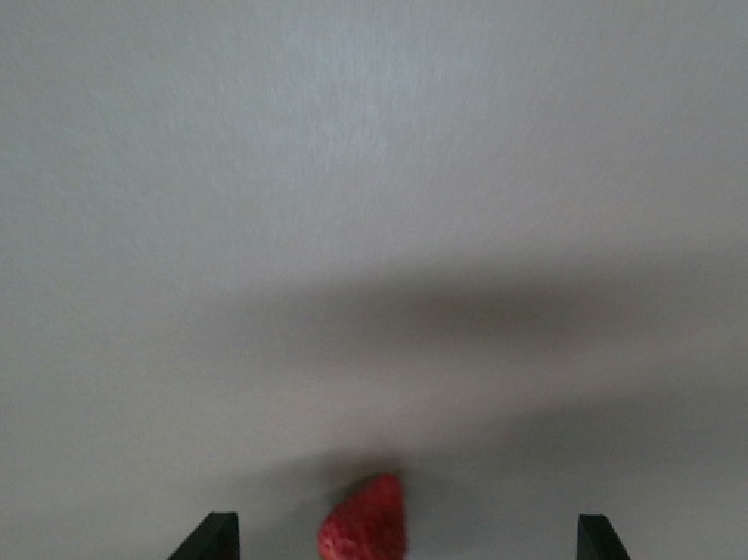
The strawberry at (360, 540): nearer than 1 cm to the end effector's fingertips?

No.

